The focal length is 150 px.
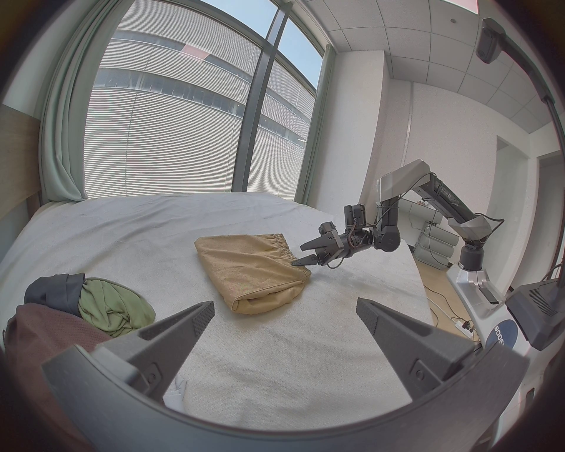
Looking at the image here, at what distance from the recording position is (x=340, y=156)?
1.885 metres

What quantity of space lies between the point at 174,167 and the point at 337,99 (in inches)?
87.31

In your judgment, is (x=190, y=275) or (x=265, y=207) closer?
(x=190, y=275)

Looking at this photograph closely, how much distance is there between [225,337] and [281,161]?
6.264 ft

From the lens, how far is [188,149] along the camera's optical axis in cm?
101.8

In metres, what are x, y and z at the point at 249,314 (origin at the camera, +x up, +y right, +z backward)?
(-0.147, -0.055, -0.232)

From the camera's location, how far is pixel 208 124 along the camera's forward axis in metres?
1.063

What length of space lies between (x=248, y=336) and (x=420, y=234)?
9.769 ft

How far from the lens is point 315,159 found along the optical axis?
6.532 feet

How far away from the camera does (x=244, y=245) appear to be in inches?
16.10

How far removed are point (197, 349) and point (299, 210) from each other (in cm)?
108.3

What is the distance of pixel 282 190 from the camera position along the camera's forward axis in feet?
6.579

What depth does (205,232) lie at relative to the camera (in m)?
0.490

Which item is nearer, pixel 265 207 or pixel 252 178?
pixel 265 207

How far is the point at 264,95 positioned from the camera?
119.8 cm

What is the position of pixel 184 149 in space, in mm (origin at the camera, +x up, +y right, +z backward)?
(605, -763, -990)

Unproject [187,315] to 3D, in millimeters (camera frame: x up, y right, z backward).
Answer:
(-48, -52, -67)

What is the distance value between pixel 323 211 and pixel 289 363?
2099mm

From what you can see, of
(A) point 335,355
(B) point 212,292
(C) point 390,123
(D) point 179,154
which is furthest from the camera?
(C) point 390,123

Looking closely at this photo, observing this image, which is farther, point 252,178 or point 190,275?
point 252,178

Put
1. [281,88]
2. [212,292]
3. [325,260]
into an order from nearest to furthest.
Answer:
[212,292], [325,260], [281,88]

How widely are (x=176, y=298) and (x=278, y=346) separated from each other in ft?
0.651

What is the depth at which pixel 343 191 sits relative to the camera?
1.964 m
